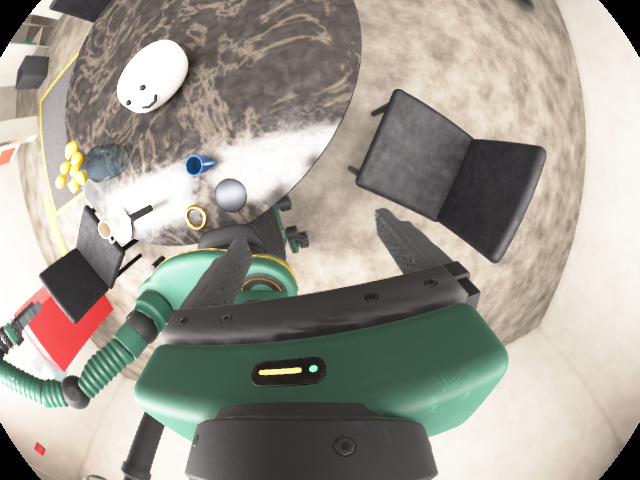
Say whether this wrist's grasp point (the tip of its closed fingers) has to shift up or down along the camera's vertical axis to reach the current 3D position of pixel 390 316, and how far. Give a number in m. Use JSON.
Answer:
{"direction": "down", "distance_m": 0.025}

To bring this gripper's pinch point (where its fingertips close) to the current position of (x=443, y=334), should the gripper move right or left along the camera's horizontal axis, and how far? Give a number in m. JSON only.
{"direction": "right", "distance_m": 0.038}

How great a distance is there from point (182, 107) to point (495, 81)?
87.00 inches

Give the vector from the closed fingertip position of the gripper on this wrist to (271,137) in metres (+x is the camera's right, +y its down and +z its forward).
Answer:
(-0.154, -0.337, 0.488)

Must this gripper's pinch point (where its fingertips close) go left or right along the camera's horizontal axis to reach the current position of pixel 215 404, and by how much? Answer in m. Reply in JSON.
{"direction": "left", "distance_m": 0.018}

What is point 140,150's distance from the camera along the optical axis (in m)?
0.643

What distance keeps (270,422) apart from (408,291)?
2.14 inches

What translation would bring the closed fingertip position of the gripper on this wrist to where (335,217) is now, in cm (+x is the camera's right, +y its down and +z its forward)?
(11.8, -15.7, 138.8)

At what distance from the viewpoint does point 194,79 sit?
0.559 metres

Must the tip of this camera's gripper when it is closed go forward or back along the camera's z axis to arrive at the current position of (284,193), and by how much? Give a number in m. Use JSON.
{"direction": "forward", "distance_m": 0.569}

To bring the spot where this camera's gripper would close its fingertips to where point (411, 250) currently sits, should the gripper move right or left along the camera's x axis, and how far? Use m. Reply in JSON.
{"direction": "right", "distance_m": 0.055}

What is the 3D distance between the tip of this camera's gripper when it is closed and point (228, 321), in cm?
12.4

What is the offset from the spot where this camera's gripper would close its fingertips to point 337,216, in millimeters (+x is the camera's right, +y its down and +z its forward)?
(132, -164, 1385)

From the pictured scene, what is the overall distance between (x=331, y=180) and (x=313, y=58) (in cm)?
92.9

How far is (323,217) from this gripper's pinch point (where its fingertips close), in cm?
139.4

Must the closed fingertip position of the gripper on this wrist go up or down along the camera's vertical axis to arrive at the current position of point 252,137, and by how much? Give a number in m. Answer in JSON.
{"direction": "up", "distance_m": 0.341}

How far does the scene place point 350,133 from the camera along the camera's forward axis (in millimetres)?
1337

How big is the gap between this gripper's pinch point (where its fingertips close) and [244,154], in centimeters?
63.5

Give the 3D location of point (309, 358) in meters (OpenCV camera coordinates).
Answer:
(-0.003, 0.029, 0.049)

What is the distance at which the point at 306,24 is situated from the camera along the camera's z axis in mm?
502
